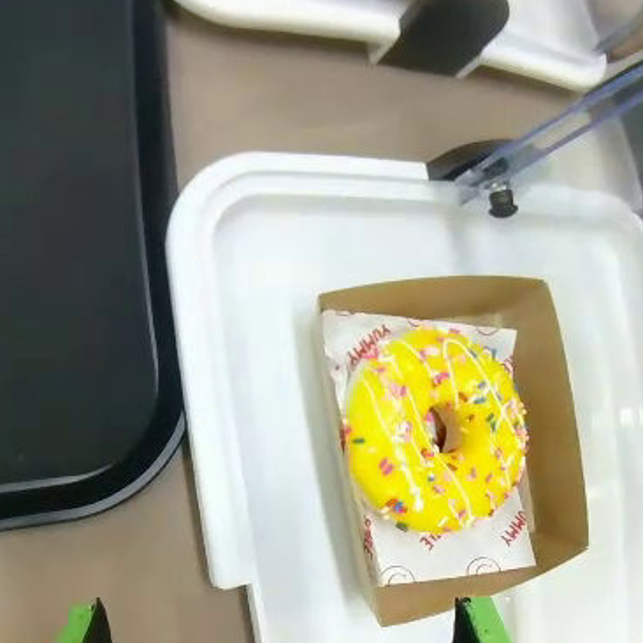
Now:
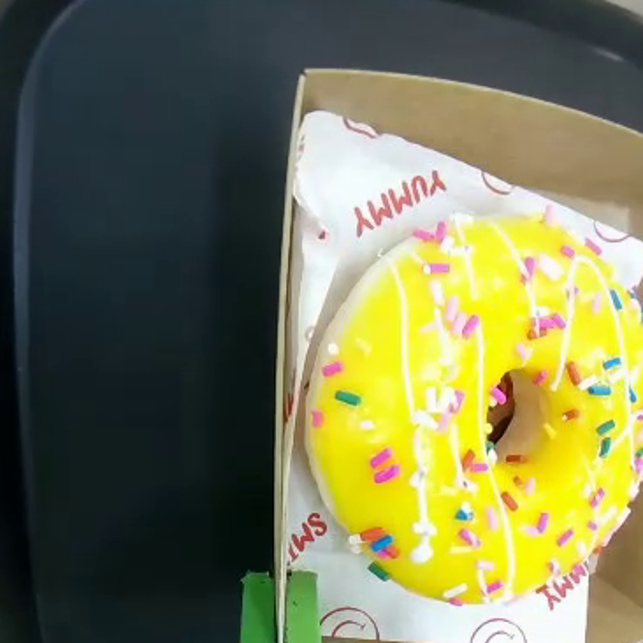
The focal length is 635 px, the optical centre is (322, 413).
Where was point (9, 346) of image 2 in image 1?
out of view
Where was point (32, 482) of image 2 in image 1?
out of view
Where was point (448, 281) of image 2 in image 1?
moved
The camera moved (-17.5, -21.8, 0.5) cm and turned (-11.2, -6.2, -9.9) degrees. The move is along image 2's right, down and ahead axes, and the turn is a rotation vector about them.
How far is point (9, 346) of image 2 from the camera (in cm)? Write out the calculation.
In image 1: out of view, so can't triangulate
Depth ~ 15.4 cm
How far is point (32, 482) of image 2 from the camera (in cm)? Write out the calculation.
In image 1: out of view, so can't triangulate
Depth ~ 16.3 cm
